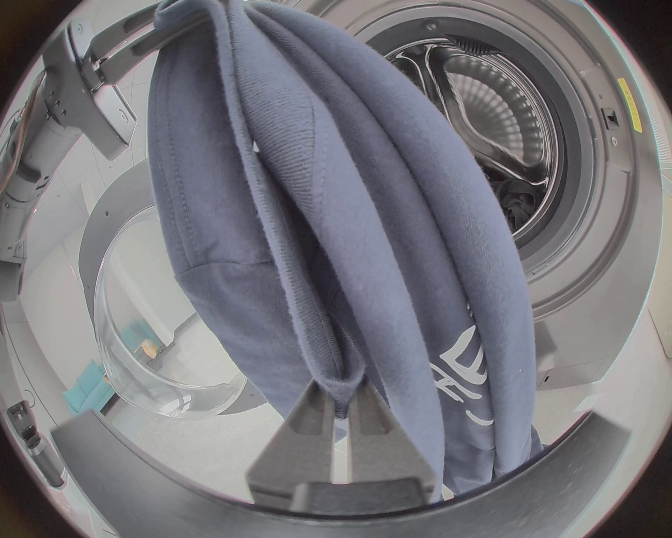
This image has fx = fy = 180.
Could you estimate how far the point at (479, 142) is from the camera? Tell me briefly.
The depth of the point at (479, 142) is 28.2 cm.
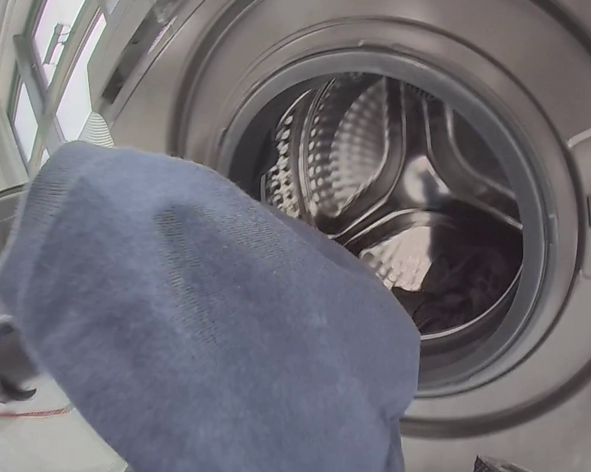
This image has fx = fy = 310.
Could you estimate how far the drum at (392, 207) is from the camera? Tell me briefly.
The depth of the drum at (392, 207) is 52.9 cm.
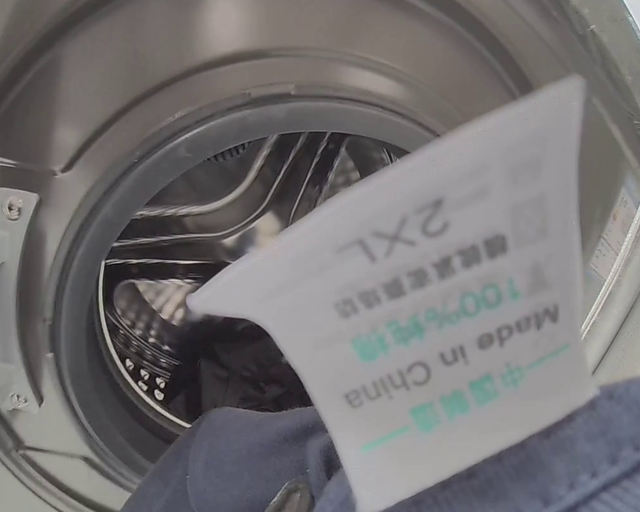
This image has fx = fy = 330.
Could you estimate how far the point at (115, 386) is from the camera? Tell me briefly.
The depth of the point at (115, 386) is 21.5 cm.
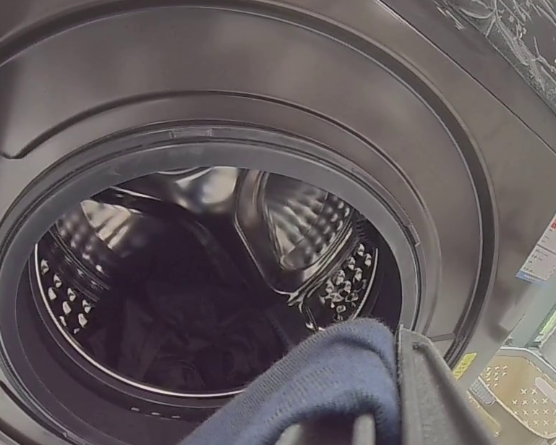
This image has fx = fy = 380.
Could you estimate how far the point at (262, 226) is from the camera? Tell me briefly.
The depth of the point at (262, 226) is 57.0 cm.
